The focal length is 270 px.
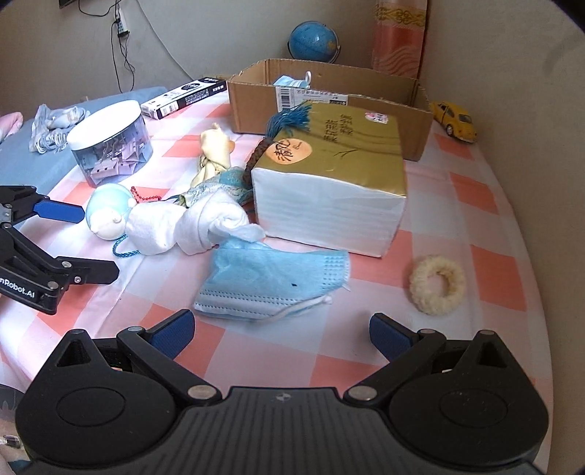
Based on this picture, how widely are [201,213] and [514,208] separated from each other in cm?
32.1

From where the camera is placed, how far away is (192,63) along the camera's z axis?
113.6cm

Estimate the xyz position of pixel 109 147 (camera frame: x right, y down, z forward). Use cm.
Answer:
(-18.6, -11.2, 23.5)

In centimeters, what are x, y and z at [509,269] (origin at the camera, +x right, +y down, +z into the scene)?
(19.5, 1.6, 17.4)

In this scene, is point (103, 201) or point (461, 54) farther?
point (461, 54)

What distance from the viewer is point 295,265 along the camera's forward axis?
14.3 centimetres

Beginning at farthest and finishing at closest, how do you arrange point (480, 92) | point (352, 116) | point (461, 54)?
point (461, 54) → point (480, 92) → point (352, 116)

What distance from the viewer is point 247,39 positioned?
3.299ft

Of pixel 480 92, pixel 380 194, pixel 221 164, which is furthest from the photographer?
pixel 480 92

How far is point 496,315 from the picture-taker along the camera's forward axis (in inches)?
5.90

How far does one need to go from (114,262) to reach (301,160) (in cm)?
15.1

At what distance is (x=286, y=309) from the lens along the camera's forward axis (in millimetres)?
140

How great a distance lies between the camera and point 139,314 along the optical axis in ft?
0.53

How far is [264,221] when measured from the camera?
191 millimetres

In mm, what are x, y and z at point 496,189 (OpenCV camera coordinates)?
(255, -74, 246)

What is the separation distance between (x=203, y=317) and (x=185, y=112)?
0.36 m

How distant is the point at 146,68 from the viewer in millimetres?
1174

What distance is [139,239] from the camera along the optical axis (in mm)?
178

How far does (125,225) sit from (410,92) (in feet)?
1.26

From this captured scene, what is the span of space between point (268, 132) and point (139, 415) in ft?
0.75

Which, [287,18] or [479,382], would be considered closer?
[479,382]

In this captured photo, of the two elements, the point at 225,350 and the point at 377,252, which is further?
the point at 377,252

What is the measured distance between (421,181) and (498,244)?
4.01 inches
